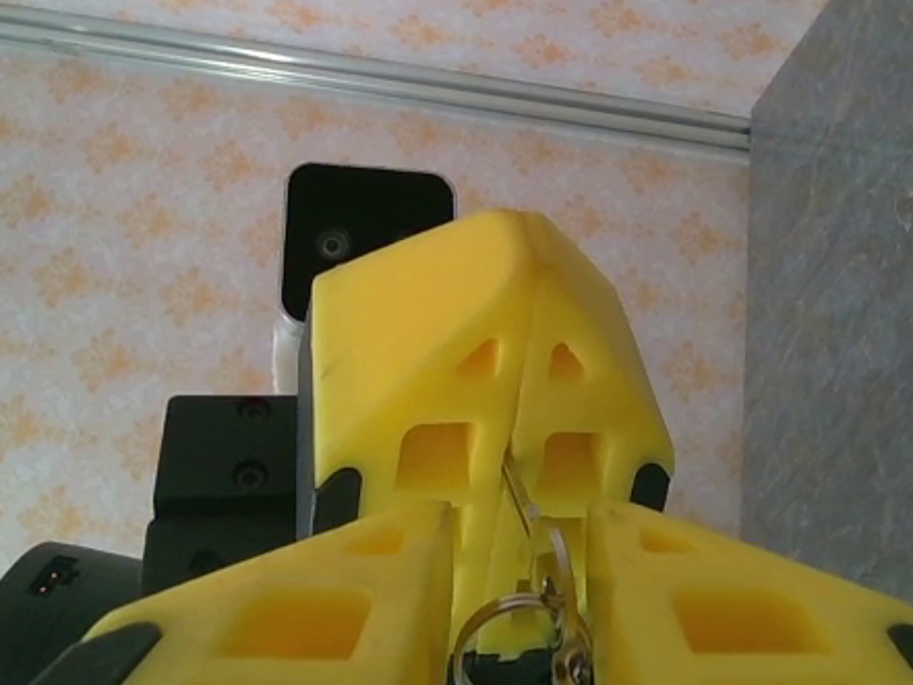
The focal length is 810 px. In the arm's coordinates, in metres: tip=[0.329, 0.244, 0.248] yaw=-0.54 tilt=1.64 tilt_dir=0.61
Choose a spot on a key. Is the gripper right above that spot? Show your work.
Key: at (514, 485)
Where the gripper would land: right of the image
Gap right in the image: about 0.002 m
Gap up in the image: about 0.014 m
Image right, in the arm's axes = (cos(yaw), sin(yaw)) = (cos(-0.54), sin(-0.54)) = (0.858, -0.514)
Image up, in the arm's axes = (-sin(yaw), cos(yaw)) = (0.514, 0.858)
Move = gap right * image right + gap up * image up = 0.002 * (0.858, -0.514) + 0.014 * (0.514, 0.858) = (0.009, 0.011) m
Target = tip + move = (0.329, 0.244) + (0.009, 0.011) = (0.338, 0.255) m
Length of the move = sqrt(0.009^2 + 0.011^2) = 0.014 m
Lined up (within 0.02 m)? 0.014 < 0.02, so yes
